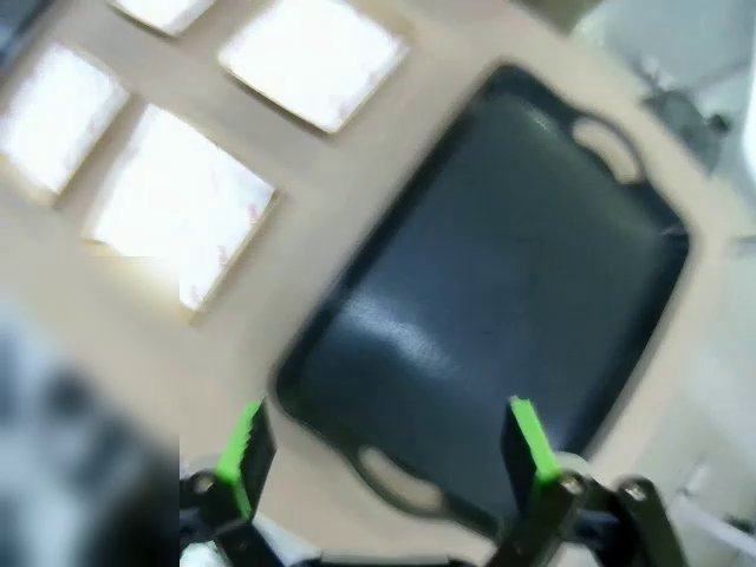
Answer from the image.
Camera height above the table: 366 millimeters
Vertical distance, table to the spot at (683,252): 21 millimeters
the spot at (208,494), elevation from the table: 259 millimeters
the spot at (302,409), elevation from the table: 16 millimeters
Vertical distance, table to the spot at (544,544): 291 millimeters
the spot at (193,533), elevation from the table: 266 millimeters
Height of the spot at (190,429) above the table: 0 millimeters
